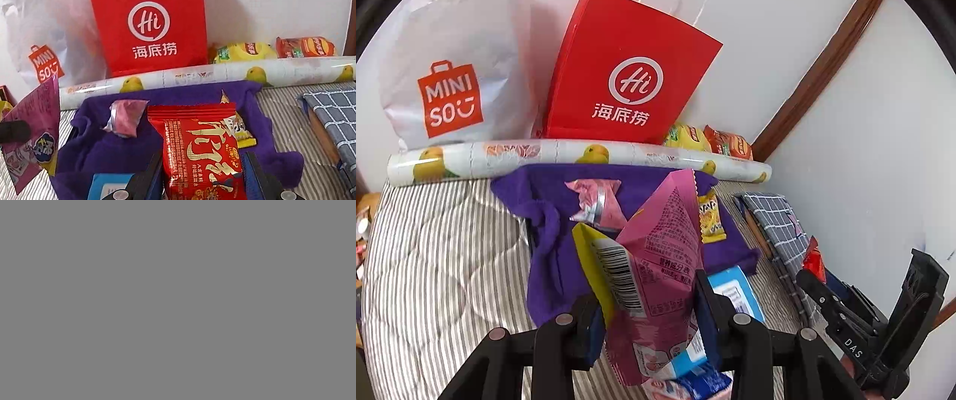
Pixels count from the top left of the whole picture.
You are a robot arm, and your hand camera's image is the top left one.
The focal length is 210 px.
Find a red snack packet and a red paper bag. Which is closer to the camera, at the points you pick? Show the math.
Red snack packet: at (204, 170), depth: about 10.0 cm
Red paper bag: at (150, 18), depth: about 37.6 cm
Comparison: 10.0 < 37.6
Closer to the camera: red snack packet
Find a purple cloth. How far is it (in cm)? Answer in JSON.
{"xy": [119, 150], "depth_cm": 31.8}
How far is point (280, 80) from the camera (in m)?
0.419
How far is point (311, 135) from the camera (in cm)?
32.7
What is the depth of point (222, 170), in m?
0.102
